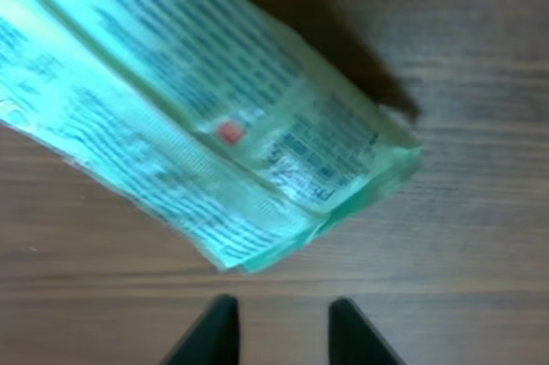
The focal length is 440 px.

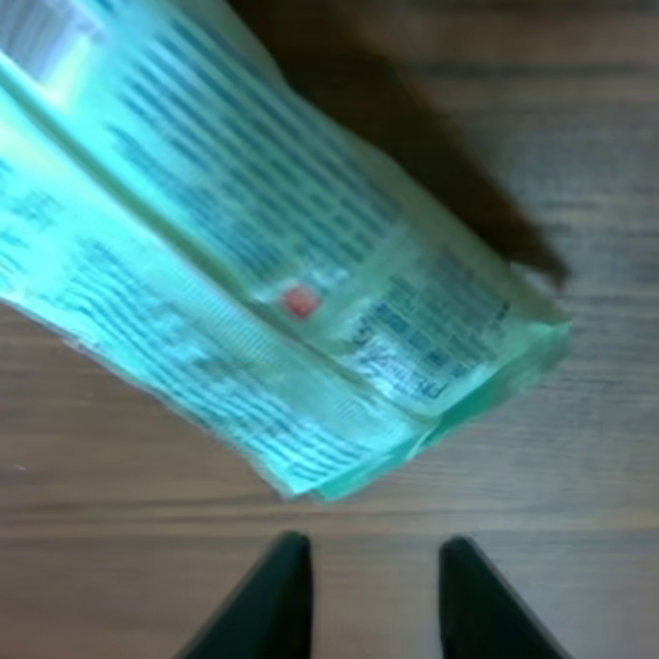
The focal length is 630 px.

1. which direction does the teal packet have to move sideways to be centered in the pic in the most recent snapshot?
Right.
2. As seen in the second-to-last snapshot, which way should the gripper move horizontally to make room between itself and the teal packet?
Right.
